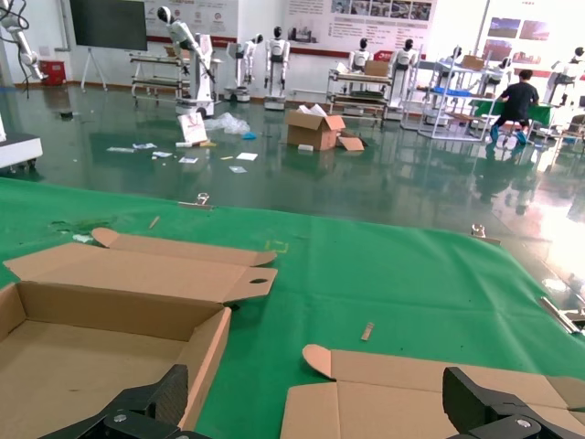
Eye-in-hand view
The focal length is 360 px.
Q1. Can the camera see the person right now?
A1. Yes.

